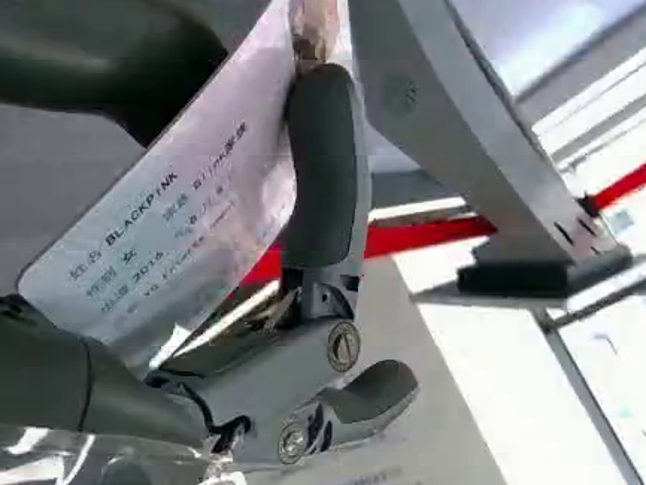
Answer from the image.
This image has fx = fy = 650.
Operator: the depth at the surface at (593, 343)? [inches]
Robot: It's 145.0 in away.
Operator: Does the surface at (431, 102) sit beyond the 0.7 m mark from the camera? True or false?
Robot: True
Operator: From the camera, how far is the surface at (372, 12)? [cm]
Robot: The camera is 134.2 cm from the surface at (372, 12).
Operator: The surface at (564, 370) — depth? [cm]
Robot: Estimated at 372.9 cm.
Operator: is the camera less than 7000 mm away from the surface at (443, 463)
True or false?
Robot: True
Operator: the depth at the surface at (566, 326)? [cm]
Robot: The camera is 377.3 cm from the surface at (566, 326).
